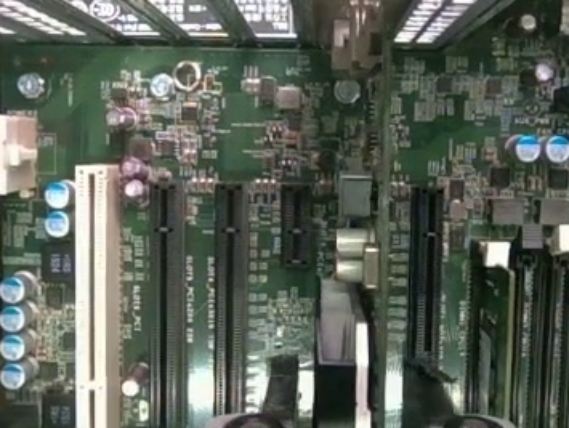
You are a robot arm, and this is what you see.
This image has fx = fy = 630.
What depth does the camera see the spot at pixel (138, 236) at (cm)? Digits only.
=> 20.5
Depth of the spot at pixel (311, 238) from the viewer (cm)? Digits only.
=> 20.2
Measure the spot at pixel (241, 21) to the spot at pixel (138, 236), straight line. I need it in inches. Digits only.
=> 3.0
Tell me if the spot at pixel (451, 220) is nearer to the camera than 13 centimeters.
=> No.
